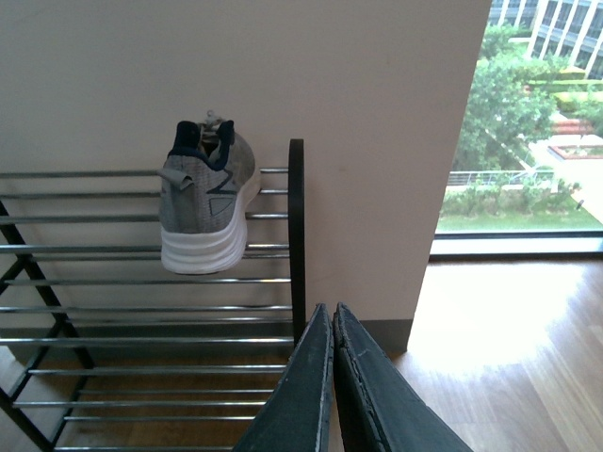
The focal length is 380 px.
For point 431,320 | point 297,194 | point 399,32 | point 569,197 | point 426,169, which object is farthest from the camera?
point 569,197

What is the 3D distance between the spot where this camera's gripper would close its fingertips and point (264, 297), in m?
0.633

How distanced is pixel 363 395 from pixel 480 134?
1.104 metres

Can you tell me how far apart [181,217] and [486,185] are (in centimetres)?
103.9

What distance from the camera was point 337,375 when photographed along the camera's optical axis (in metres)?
0.085

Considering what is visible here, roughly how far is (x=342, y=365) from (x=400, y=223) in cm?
56.1

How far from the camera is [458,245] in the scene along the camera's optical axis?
1180mm

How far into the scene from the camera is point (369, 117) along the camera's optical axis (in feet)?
1.670

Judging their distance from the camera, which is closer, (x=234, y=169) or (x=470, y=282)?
(x=234, y=169)

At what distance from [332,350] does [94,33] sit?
496 millimetres

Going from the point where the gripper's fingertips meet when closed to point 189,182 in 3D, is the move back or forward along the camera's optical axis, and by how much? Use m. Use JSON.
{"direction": "forward", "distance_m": 0.202}

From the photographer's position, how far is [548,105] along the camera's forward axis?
973 millimetres

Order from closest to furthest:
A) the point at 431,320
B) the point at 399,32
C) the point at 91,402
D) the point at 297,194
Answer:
the point at 297,194 < the point at 399,32 < the point at 91,402 < the point at 431,320

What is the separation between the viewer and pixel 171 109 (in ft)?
1.583

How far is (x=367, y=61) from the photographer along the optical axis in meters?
0.466

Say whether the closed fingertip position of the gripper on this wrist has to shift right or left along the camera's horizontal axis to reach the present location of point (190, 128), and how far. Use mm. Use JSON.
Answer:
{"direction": "left", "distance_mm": 118}

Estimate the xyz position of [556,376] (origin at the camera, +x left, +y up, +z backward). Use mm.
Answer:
(-560, -320, -816)

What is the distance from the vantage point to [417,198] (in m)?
0.591

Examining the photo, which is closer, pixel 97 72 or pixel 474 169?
pixel 97 72

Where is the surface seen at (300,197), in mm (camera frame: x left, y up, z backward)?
(2, 32, -364)

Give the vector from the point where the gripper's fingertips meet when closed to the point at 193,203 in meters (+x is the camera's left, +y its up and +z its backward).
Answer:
(0.098, 0.045, -0.213)

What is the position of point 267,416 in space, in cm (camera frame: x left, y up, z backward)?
(0.6, -3.1, -6.2)

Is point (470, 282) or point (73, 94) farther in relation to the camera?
point (470, 282)

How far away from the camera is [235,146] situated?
39.1cm

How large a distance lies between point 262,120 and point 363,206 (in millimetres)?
208

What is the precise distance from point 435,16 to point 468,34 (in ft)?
0.160

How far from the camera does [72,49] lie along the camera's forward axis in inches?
17.22
